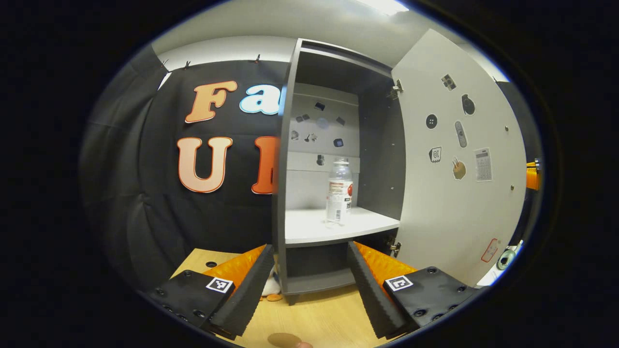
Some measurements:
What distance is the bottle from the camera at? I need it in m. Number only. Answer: 0.363
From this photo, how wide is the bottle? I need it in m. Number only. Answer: 0.060
